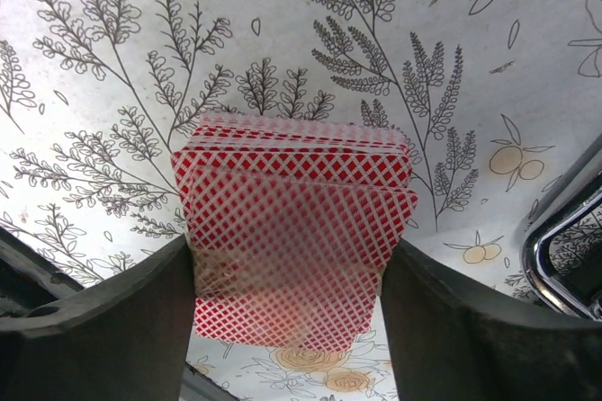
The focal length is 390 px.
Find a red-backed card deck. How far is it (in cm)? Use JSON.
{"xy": [298, 199], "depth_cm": 11.0}
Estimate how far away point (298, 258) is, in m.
0.124
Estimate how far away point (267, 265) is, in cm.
12.6
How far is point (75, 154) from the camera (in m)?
0.125
